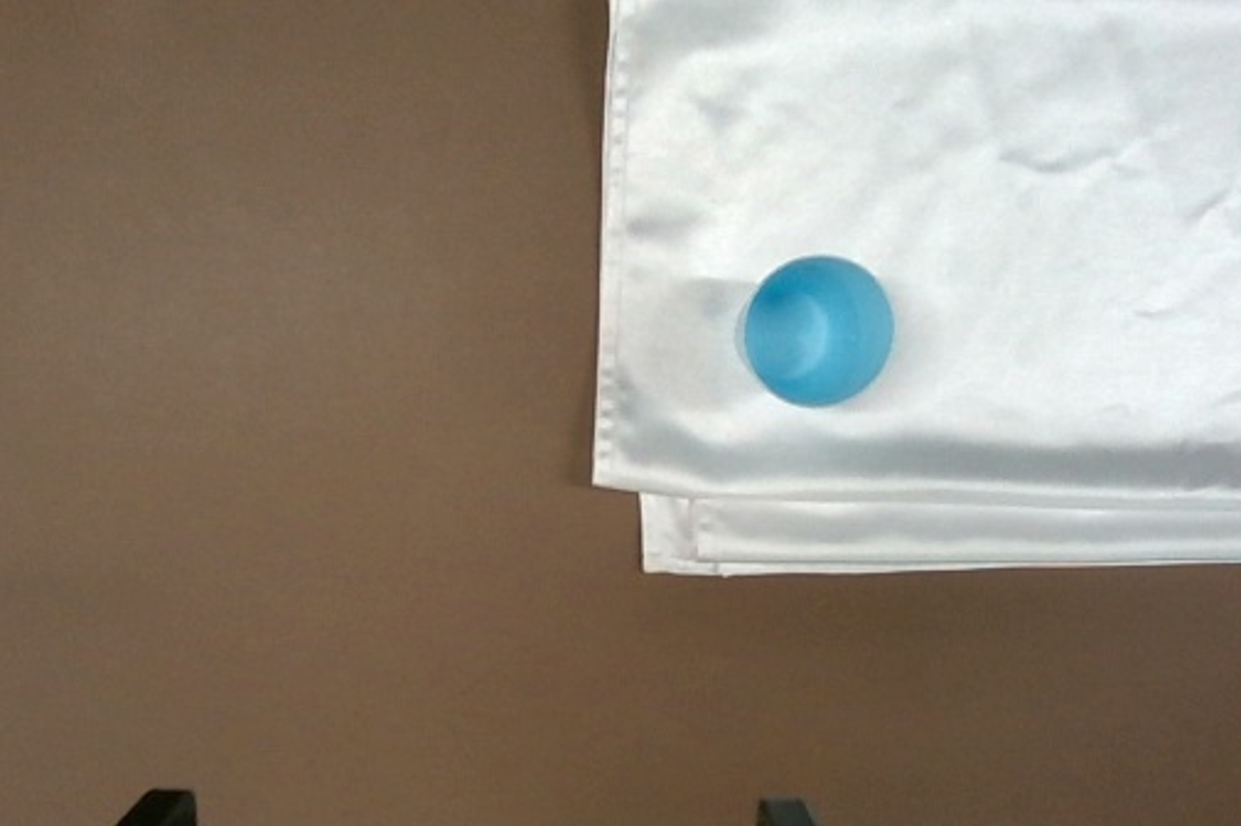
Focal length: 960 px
**From where this photo was taken, how far away is the blue cup seen at 817,323? Use centimetres.**
About 46.3 centimeters

**Measured side to side, is the blue cup seen at 817,323 larger than 10 centimeters?**
Nope

**Distance of the white cloth seen at 1048,121 from the lens? Use centimetres.**
About 53.5 centimeters

